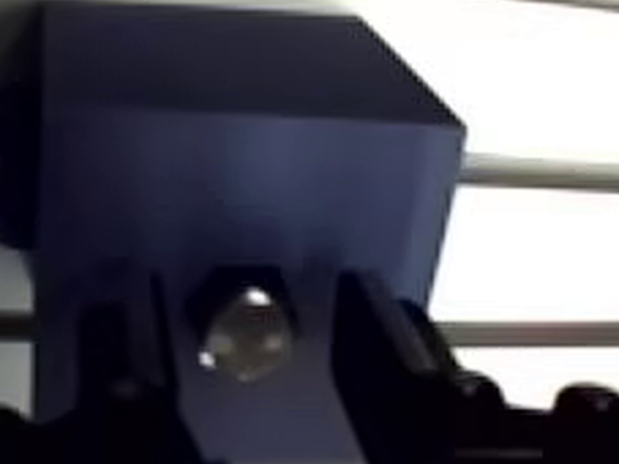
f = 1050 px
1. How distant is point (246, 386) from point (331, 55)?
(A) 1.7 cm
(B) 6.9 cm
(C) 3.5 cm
B
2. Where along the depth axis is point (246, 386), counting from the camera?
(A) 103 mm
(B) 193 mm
B
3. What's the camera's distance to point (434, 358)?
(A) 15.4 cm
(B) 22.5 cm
A
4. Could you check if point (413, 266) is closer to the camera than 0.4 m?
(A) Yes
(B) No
A
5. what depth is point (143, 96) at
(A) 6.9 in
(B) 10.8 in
A
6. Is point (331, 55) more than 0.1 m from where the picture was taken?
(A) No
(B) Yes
B
